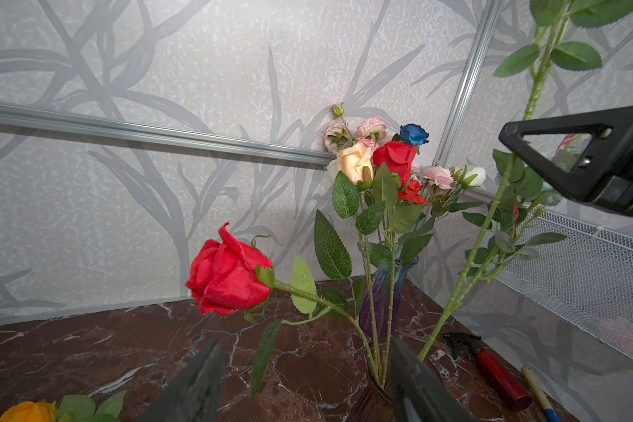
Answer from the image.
- If this were one lens of a stereo pair, which would show the smaller disparity between left and right images: the flower @ x=223, y=284 or the yellow rose @ x=350, y=162?
= the yellow rose
- Suppose the yellow rose @ x=350, y=162 is dragged straight away from the flower @ x=223, y=284. Which way does it move in the camera's view, left or right?
= right
- If your gaze crosses the photo side to side and lands on the flower @ x=223, y=284 later than the yellow rose @ x=350, y=162, which edge is it heading toward, left or right?
= left
